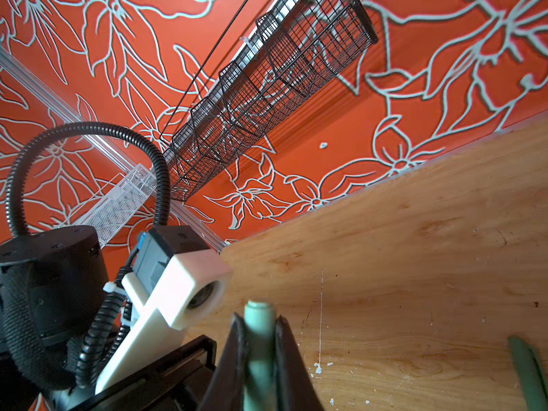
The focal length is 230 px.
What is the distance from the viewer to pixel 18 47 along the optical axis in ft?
2.086

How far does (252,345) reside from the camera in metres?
0.082

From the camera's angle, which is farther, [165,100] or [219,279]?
[165,100]

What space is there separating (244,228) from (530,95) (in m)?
0.763

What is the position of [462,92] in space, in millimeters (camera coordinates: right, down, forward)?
(326, -185, 417)

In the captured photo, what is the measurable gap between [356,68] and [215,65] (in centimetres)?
29.8

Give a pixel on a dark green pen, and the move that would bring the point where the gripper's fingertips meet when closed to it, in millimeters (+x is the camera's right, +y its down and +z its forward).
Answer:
(530,373), offset (235, 92, 129)

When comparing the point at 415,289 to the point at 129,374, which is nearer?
the point at 129,374

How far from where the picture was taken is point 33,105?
2.258 ft

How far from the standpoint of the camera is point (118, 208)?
0.649 meters

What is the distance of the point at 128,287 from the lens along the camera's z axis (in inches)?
4.57

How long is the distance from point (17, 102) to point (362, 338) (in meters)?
1.098

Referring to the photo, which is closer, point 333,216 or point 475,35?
point 475,35

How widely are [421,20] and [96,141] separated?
3.147 ft

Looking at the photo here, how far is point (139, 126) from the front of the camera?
692 millimetres

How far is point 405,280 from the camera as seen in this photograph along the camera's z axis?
0.362 metres

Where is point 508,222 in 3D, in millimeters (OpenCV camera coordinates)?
(303, 20, 319)

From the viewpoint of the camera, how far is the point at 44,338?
0.137m
